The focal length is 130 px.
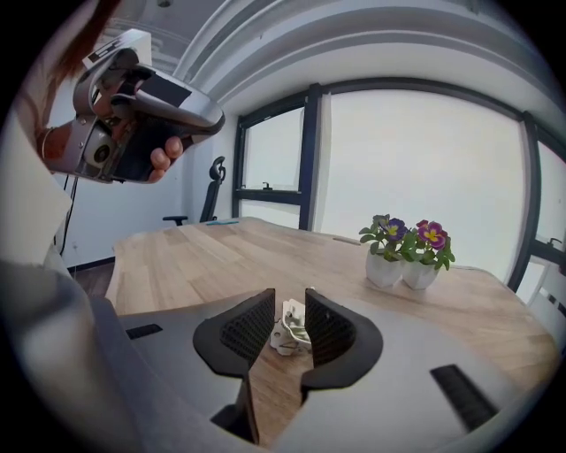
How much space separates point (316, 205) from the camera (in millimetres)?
989

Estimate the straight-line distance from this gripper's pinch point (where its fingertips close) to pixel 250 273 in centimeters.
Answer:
19.4

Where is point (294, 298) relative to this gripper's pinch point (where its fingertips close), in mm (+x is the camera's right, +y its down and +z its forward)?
(21, 76, 108)

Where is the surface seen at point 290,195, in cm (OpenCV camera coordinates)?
(2.8, -22.8, 105.1)

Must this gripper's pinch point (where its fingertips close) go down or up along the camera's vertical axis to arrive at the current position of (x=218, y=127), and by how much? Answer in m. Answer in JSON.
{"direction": "up", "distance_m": 0.142}

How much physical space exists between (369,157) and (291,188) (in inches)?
24.49

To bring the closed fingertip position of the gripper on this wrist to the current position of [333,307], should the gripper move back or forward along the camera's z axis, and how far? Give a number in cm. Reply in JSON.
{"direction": "back", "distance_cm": 3.3}

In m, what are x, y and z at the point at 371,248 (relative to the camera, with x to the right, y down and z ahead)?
(0.166, 0.047, 0.234)

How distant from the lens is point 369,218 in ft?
2.601

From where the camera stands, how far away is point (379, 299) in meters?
0.204

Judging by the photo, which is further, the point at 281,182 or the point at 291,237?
the point at 281,182

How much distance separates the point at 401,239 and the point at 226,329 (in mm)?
267

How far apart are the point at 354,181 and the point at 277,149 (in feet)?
2.330

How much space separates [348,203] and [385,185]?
262 mm

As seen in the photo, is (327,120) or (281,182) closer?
(327,120)

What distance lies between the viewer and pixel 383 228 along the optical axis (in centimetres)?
21.6

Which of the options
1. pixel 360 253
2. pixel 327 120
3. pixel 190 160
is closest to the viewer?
pixel 360 253

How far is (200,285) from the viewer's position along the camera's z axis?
217mm

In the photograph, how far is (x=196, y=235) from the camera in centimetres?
48.0

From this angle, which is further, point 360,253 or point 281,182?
point 281,182

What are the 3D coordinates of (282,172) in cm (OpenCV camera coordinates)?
(-3.9, -45.3, 110.5)

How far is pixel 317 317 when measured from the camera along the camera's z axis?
82 mm

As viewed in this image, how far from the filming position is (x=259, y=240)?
1.603 ft

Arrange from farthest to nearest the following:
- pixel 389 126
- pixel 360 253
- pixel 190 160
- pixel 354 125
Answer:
pixel 190 160 > pixel 354 125 > pixel 389 126 > pixel 360 253

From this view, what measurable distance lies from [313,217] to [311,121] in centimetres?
70.0

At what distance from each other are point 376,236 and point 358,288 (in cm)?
11.2

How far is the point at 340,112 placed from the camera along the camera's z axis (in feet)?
2.495
